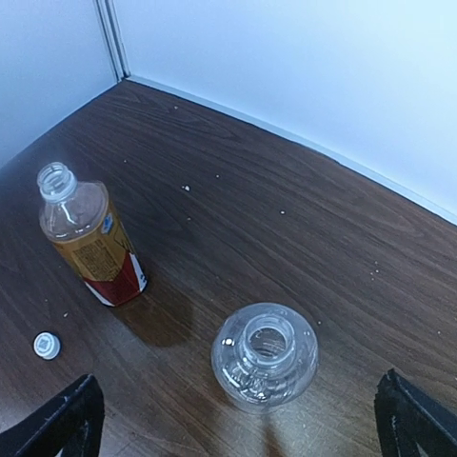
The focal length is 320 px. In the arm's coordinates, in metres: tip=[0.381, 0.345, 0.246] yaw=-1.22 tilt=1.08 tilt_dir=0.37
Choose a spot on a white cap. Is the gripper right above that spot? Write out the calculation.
White cap: pixel (47, 345)
Where the gripper would land: (251, 427)
Offset right in the picture: about -0.230 m
Offset up in the picture: about 0.073 m
Picture right, in the arm's axes = (cos(yaw), sin(yaw)) = (cos(-1.22), sin(-1.22)) = (0.344, -0.939)
Picture up, in the arm's axes = (-sin(yaw), cos(yaw)) = (0.939, 0.344)
Move = offset right * picture right + offset up * picture up = -0.230 * (0.344, -0.939) + 0.073 * (0.939, 0.344) = (-0.011, 0.241) m
New position = tip + move = (0.381, 0.345) + (-0.011, 0.241) = (0.370, 0.586) m
Distance to move = sqrt((-0.011)^2 + 0.241^2) = 0.241 m
Lined up (within 0.02 m)? 0.241 >= 0.02, so no
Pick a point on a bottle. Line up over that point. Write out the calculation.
Bottle: pixel (79, 218)
Where the gripper would land: (251, 427)
Offset right in the picture: about -0.132 m
Offset up in the picture: about 0.143 m
Picture right, in the arm's axes = (cos(yaw), sin(yaw)) = (cos(-1.22), sin(-1.22)) = (0.344, -0.939)
Picture up, in the arm's axes = (-sin(yaw), cos(yaw)) = (0.939, 0.344)
Move = offset right * picture right + offset up * picture up = -0.132 * (0.344, -0.939) + 0.143 * (0.939, 0.344) = (0.089, 0.173) m
New position = tip + move = (0.381, 0.345) + (0.089, 0.173) = (0.470, 0.518) m
Distance to move = sqrt(0.089^2 + 0.173^2) = 0.195 m
Lined up before moving (within 0.02 m)? 0.195 >= 0.02, so no
